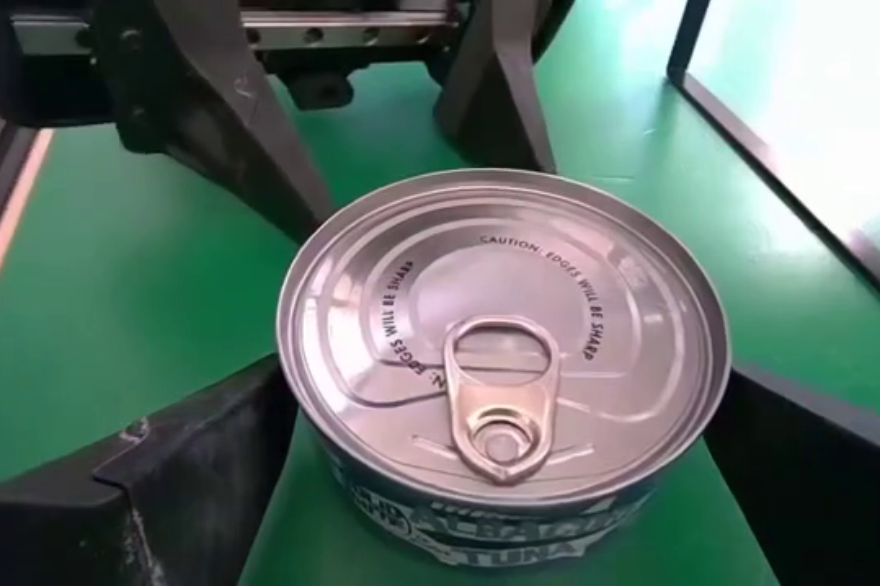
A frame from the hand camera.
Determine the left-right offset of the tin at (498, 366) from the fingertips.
left 0.4 cm
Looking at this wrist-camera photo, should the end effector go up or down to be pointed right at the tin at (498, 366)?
up
